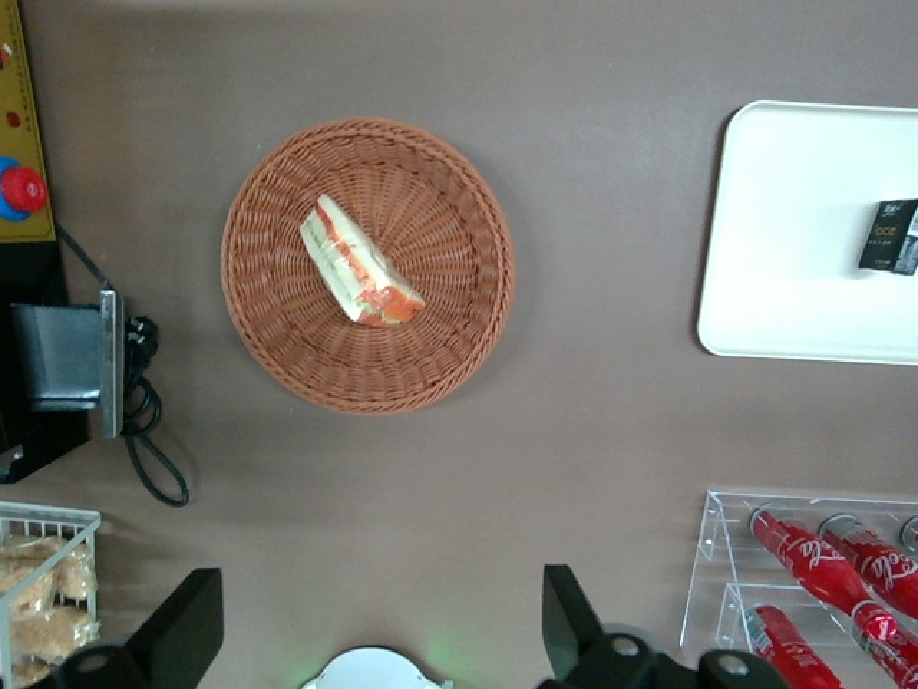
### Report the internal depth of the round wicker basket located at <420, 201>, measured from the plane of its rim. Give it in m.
0.05

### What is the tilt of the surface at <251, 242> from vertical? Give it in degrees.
33

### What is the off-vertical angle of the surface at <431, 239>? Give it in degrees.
87

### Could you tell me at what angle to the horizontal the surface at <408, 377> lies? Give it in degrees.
52

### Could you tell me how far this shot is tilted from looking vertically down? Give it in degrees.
12

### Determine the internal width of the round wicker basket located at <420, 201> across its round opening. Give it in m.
0.28

